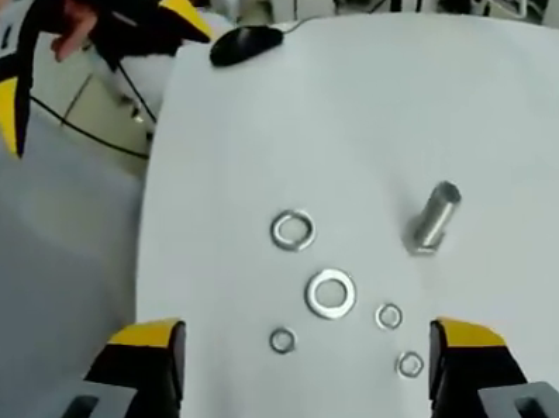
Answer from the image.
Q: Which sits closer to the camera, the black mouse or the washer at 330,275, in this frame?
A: the washer
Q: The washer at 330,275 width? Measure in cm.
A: about 3.4 cm
